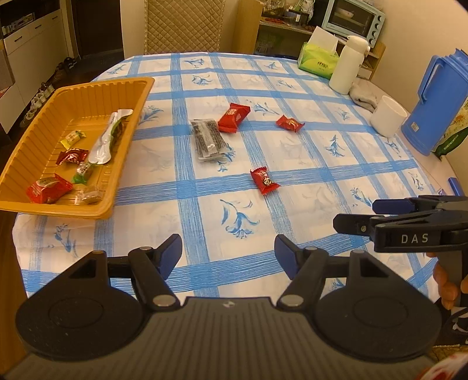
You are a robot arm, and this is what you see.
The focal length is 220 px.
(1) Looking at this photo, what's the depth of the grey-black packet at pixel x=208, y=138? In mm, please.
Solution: 322 millimetres
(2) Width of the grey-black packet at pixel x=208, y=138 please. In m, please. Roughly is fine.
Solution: 0.04 metres
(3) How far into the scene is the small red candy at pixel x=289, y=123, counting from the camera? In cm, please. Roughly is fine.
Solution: 38 centimetres
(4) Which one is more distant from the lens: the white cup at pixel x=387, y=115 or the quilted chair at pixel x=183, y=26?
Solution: the quilted chair
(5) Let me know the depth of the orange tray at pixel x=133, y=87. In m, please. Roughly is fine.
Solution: 0.34 metres
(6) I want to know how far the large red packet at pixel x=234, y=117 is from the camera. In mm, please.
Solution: 350 millimetres
